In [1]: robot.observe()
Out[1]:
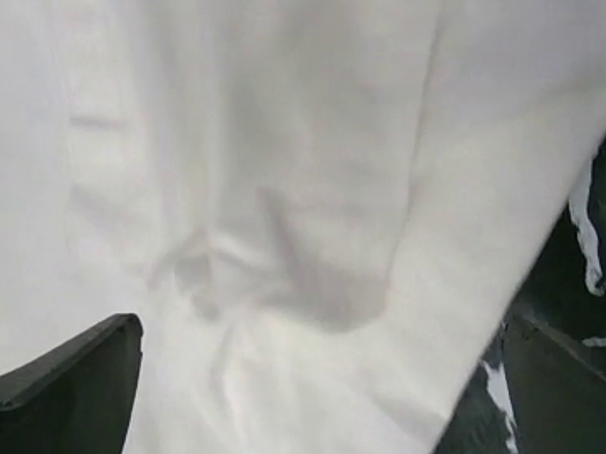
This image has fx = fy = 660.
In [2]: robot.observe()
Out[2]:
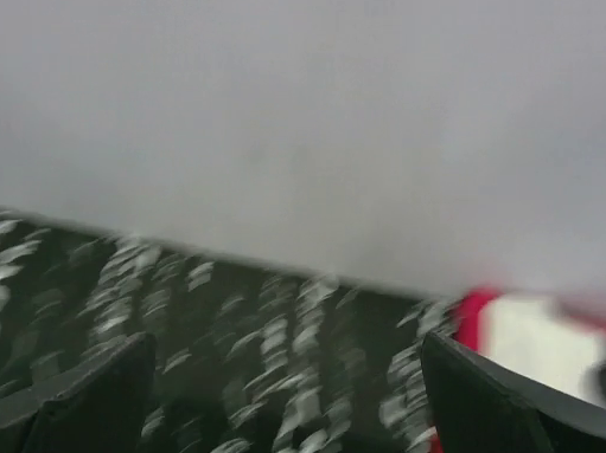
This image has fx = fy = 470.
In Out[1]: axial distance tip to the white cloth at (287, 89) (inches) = 4.0
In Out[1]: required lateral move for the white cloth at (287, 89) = left
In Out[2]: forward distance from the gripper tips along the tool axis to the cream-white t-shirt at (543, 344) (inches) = 6.3
